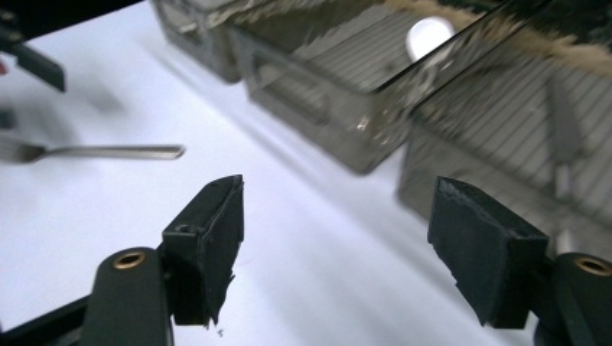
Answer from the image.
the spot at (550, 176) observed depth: 8.6 inches
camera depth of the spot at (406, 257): 7.5 inches
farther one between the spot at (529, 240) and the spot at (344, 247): The spot at (344, 247)
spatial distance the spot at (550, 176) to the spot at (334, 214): 6.1 inches
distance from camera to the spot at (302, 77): 8.3 inches
